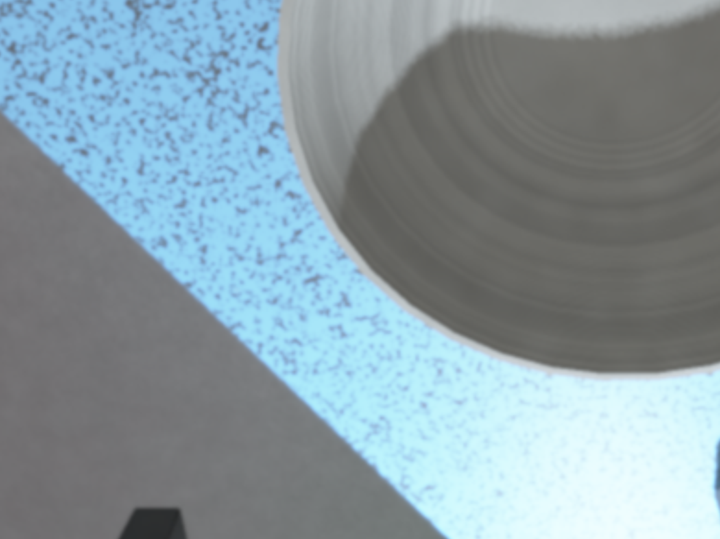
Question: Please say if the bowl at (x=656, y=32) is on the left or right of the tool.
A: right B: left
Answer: A: right

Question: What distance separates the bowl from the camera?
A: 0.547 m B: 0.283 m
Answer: B: 0.283 m

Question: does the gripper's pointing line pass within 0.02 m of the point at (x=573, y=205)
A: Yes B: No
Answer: B: No

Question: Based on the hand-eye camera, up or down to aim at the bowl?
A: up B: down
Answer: A: up

